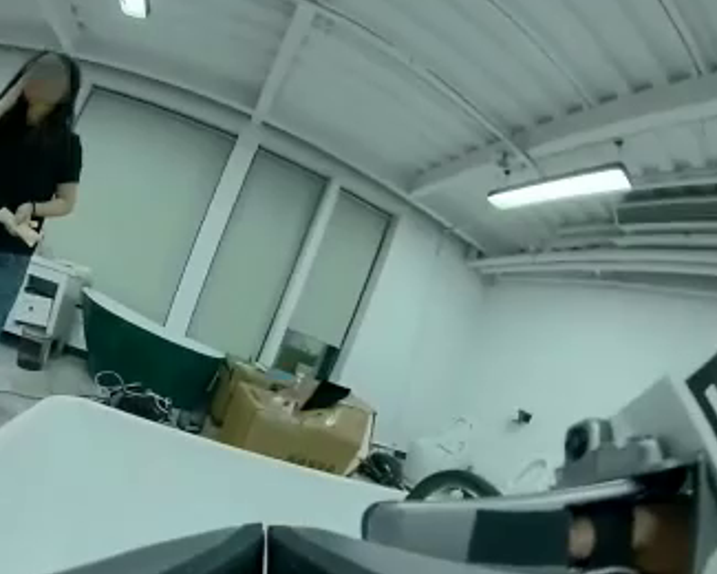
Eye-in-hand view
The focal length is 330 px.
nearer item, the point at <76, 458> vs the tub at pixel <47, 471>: the tub at pixel <47, 471>
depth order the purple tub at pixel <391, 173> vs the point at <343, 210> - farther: not found
